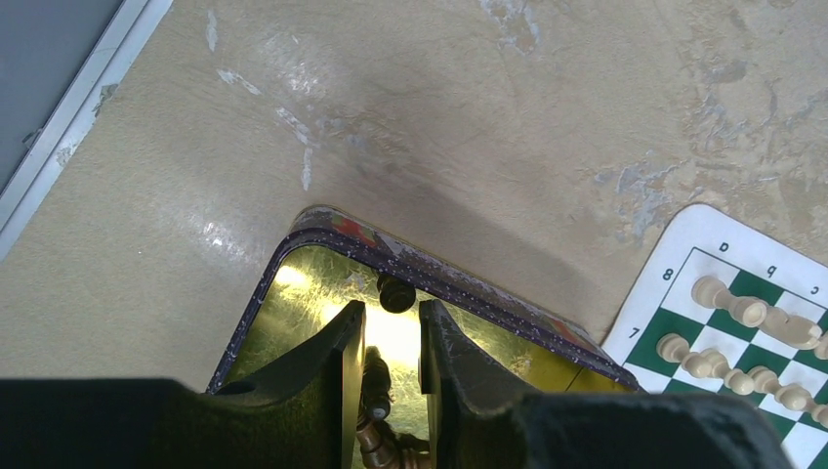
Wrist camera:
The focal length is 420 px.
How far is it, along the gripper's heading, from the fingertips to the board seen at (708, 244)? Looks like 6.7 cm.
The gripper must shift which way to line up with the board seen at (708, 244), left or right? Easy: right.
